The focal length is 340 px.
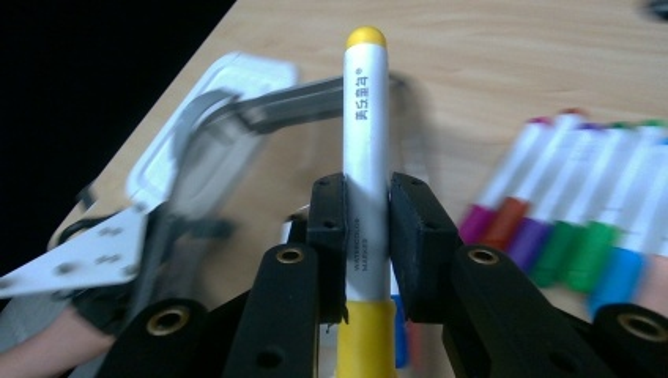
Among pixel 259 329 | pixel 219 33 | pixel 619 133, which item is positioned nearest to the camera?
pixel 259 329

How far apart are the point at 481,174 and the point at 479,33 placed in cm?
15.9

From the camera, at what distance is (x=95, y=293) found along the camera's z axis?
0.246 metres

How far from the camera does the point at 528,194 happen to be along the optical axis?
245 mm

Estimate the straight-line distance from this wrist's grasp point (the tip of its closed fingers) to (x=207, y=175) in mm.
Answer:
167

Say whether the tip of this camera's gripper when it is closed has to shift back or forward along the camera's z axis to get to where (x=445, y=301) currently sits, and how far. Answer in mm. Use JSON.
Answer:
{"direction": "back", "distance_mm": 37}

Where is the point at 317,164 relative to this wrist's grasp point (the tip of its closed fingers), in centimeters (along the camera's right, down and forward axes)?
(-2.5, -3.1, 23.7)

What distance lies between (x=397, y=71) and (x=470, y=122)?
0.335 feet

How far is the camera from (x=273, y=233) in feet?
1.098

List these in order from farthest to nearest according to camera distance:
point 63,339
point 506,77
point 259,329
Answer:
point 506,77, point 63,339, point 259,329

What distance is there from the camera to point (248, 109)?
23.2 centimetres

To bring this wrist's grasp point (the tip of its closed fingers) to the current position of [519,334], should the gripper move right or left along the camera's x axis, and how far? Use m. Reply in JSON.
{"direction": "right", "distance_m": 0.019}

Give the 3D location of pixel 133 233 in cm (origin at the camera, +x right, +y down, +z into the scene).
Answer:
(-14.2, 3.2, 24.1)

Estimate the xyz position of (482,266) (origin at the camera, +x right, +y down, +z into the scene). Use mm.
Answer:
(29, 15, 67)

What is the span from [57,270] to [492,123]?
1.106 feet

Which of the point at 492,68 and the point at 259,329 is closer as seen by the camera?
the point at 259,329

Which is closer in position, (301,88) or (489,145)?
(301,88)

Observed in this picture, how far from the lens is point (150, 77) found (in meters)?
0.604

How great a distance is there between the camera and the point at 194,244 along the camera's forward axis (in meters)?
0.364

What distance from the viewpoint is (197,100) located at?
1.316 feet

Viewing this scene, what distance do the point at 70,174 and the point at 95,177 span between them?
0.036 m

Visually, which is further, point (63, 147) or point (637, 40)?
point (63, 147)

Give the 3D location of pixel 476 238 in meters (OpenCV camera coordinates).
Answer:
(0.104, 0.036, 0.248)

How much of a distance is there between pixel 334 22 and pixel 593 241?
37.0 cm

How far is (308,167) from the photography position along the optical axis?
353mm

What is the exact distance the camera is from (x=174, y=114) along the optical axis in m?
0.487

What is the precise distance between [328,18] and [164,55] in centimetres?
33.6
